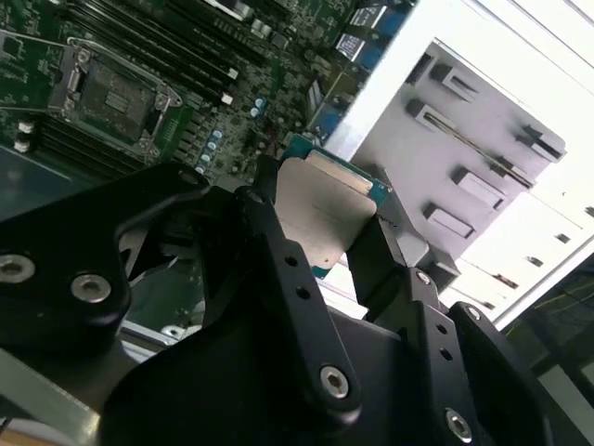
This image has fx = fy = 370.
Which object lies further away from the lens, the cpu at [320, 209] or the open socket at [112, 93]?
The open socket.

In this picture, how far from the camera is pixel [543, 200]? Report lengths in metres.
About 0.399 m.

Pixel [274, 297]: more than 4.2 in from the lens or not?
Nope.

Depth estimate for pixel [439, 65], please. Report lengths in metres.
About 0.324 m.

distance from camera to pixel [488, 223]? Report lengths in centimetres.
About 40.6 cm.

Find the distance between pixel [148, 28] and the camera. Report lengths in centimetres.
About 30.2 cm.

